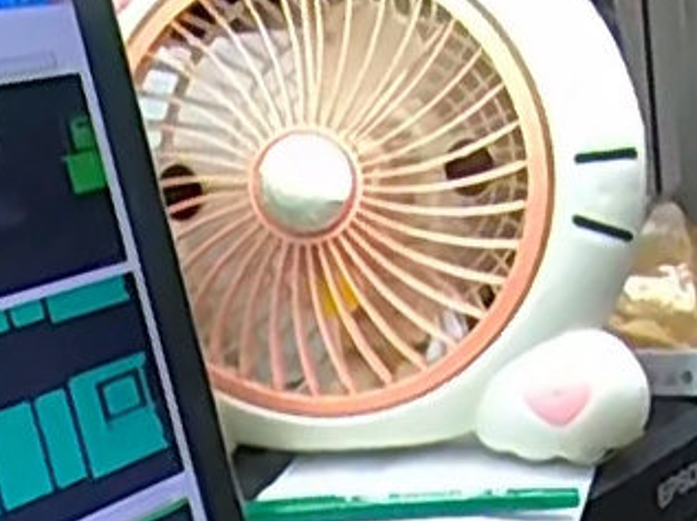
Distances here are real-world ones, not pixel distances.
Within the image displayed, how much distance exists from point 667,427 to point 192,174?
0.242 metres

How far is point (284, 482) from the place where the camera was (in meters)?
0.590

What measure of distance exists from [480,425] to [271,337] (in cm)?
9.6

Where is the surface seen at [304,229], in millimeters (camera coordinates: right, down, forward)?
(-18, -12, 541)

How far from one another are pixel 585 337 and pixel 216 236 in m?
0.163

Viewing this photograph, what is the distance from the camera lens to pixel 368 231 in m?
0.546

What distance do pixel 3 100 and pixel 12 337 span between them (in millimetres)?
77

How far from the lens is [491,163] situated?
1.790 ft

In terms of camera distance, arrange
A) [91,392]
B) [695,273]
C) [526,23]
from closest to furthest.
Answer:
[91,392]
[526,23]
[695,273]

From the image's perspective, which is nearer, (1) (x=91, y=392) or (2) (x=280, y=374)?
(1) (x=91, y=392)

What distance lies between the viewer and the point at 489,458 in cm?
56.2

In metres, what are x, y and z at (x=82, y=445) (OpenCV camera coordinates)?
(-0.087, 0.061, 0.445)

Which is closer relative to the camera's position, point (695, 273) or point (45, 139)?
point (45, 139)

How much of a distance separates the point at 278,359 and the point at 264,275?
37 millimetres

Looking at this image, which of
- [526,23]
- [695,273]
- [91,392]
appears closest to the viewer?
[91,392]

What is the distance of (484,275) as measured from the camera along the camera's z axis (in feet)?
1.766

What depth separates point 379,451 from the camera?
0.581 meters

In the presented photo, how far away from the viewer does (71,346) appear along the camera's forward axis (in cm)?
44.8

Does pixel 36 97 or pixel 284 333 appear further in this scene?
pixel 284 333

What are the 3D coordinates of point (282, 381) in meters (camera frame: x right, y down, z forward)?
(-0.028, 0.051, 0.569)

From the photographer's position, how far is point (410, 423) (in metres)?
0.570

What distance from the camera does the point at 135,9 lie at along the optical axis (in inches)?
22.33
